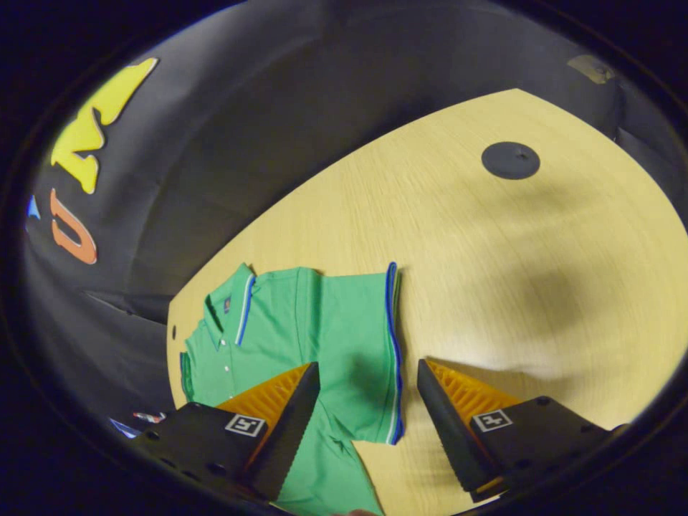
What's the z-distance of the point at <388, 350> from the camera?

15.3 centimetres

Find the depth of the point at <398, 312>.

16.2 centimetres

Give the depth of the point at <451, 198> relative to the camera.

17.1 centimetres

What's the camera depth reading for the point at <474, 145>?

17.6 centimetres

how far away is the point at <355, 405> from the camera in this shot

14.9 centimetres

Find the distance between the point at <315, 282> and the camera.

22.5 centimetres

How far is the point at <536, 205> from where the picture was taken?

12.2 centimetres

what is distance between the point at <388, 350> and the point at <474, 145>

22.7 centimetres

